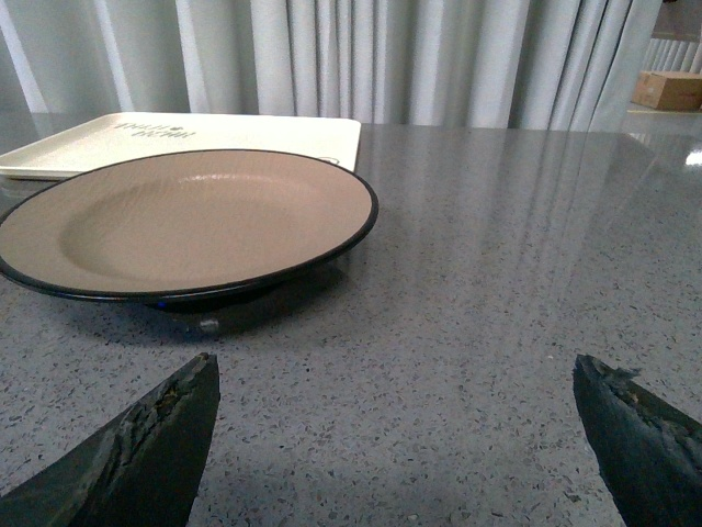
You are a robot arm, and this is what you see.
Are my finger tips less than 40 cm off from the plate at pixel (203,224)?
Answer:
yes
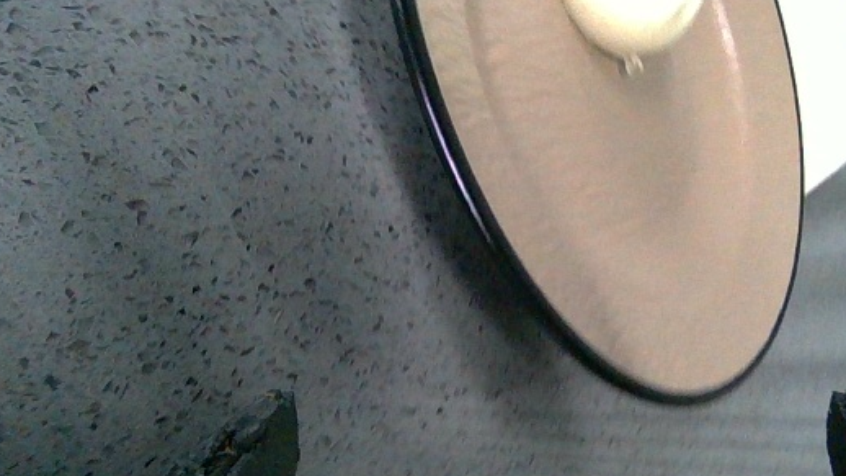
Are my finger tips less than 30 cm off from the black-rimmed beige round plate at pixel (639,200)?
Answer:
yes
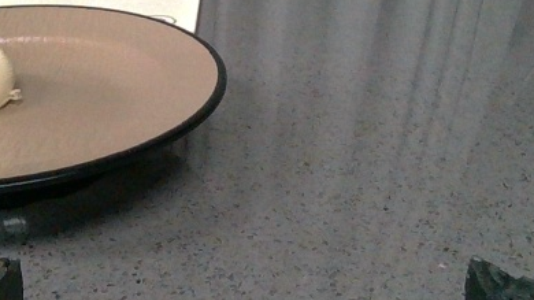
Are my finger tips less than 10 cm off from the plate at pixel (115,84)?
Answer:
no
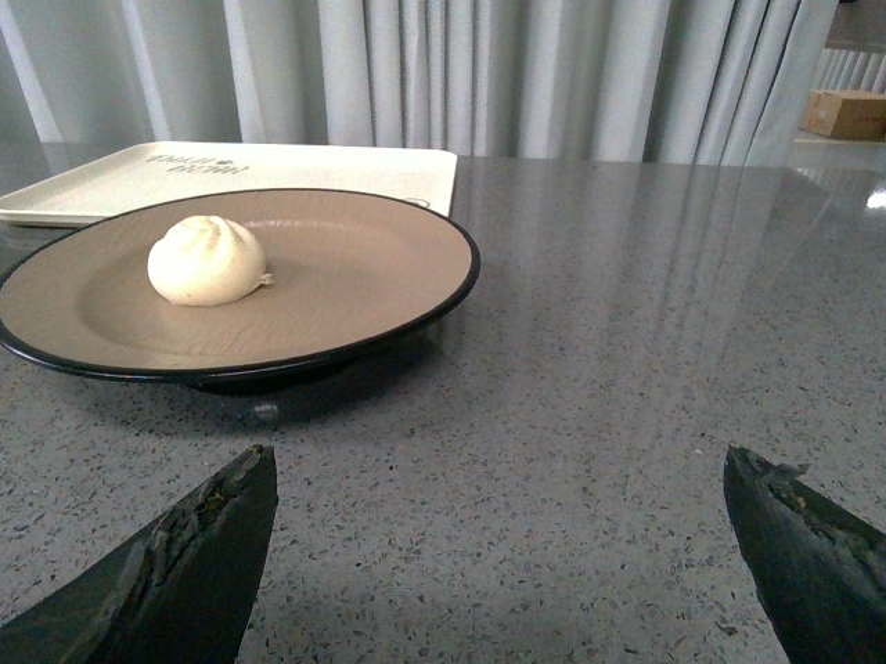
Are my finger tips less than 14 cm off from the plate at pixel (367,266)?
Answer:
no
